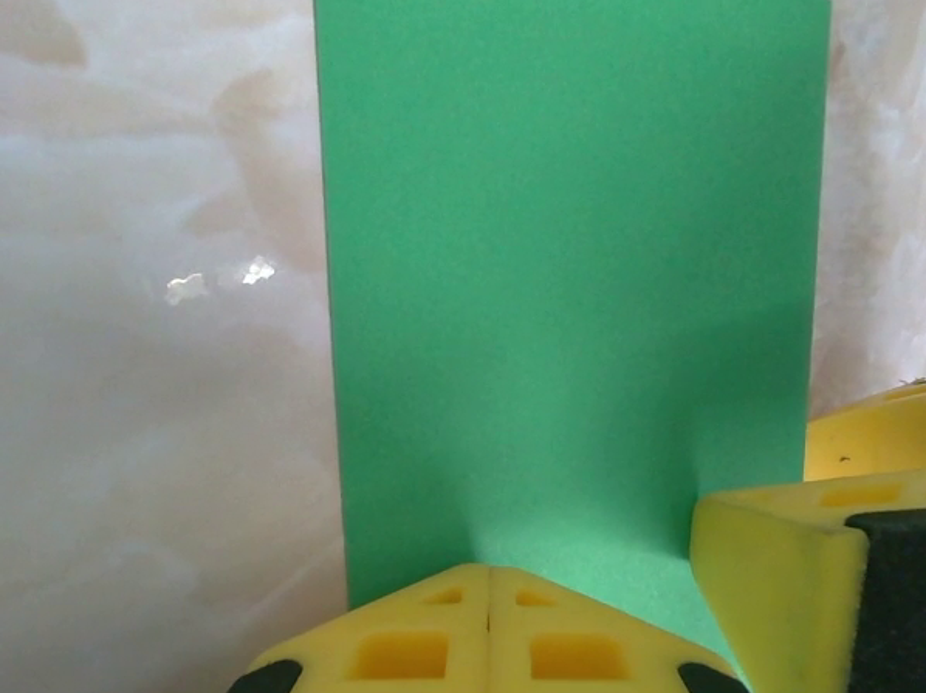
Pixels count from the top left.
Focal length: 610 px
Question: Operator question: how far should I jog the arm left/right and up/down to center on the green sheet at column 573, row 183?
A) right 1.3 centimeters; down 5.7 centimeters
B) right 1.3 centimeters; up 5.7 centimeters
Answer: B

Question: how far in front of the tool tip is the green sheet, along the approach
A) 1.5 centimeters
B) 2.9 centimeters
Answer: B

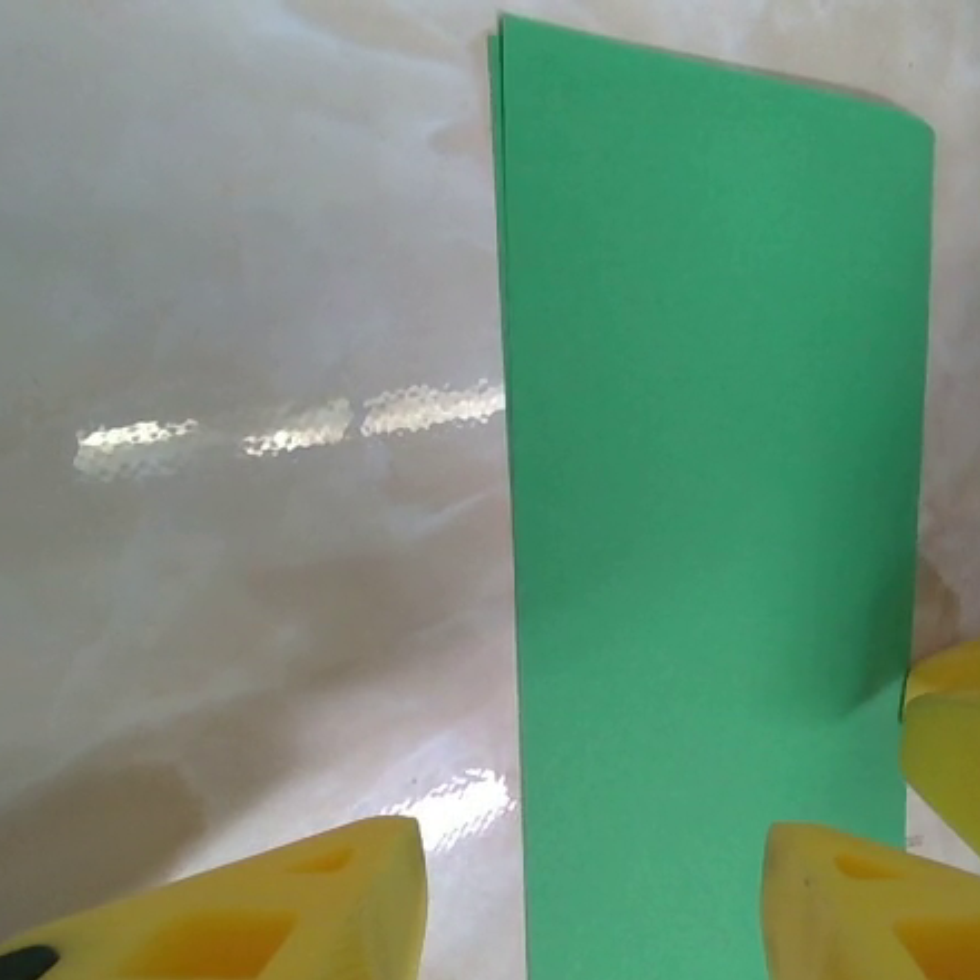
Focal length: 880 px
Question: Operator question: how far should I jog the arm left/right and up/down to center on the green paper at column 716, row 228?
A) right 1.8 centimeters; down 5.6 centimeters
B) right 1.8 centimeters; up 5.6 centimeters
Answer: B

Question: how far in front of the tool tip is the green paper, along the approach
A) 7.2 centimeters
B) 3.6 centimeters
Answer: A

